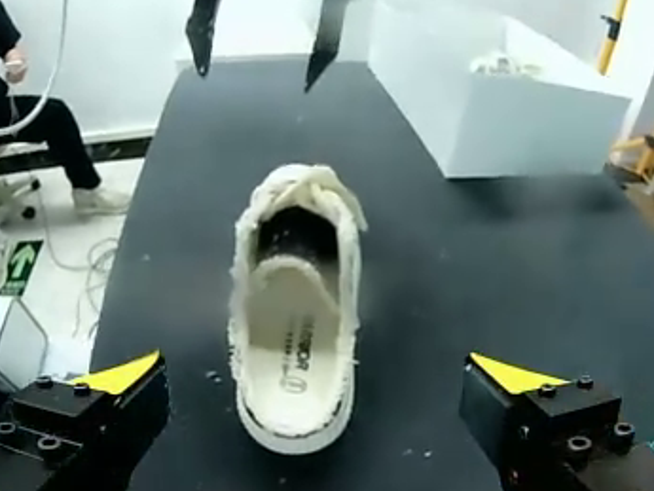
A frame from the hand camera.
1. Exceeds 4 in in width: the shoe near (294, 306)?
no
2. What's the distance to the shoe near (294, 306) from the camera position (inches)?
10.7 in
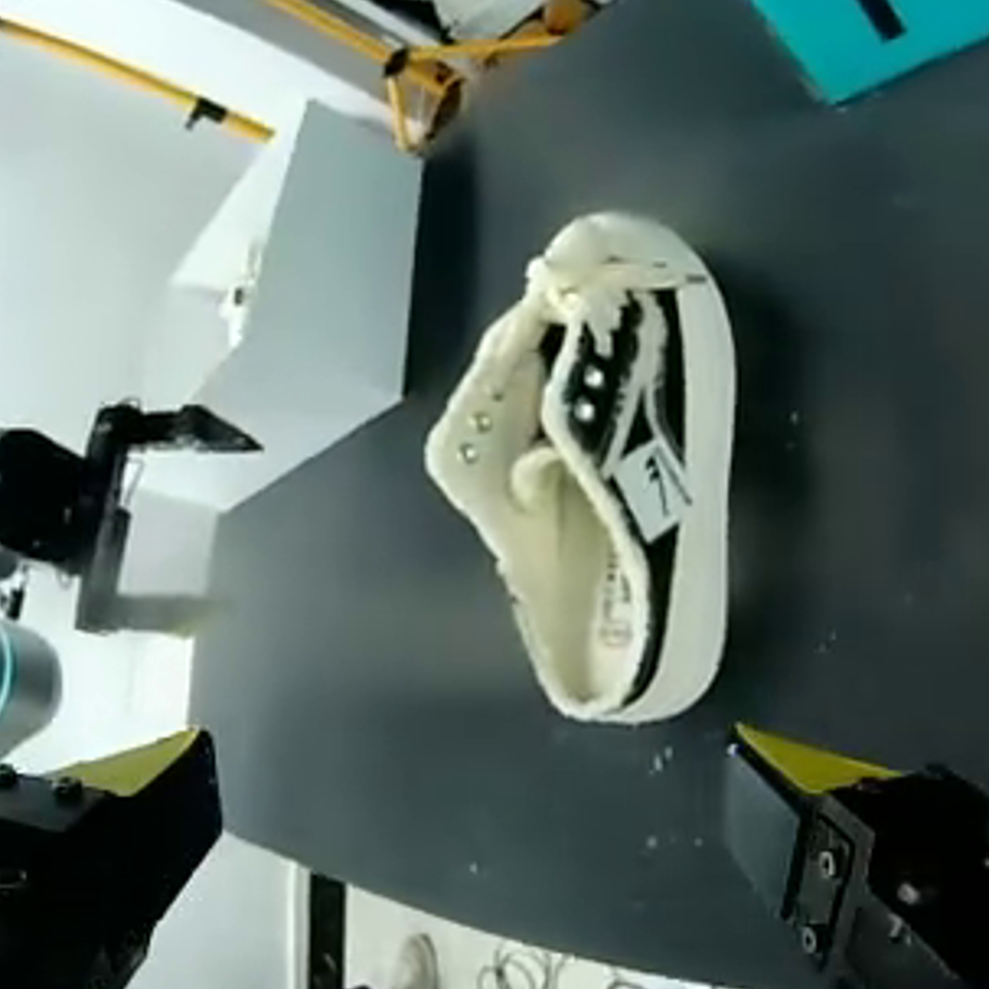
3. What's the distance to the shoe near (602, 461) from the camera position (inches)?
10.3 in
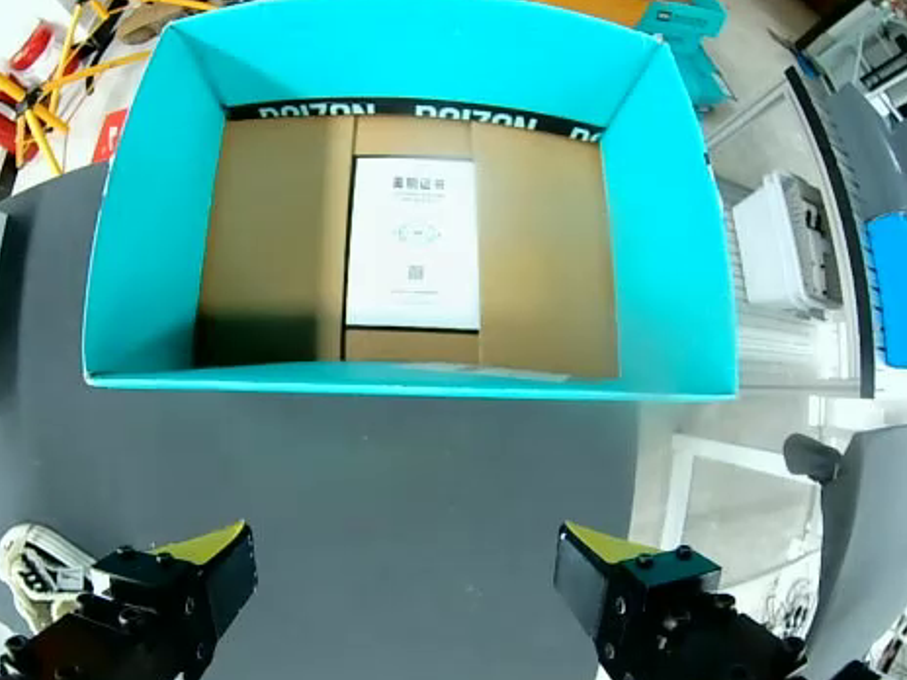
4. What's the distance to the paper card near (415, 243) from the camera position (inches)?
13.8 in
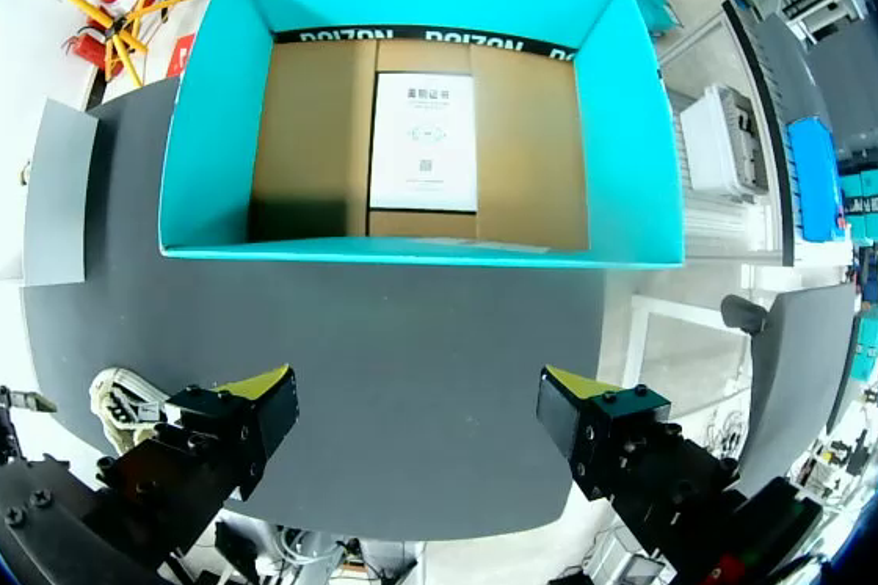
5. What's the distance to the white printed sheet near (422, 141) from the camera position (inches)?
13.8 in
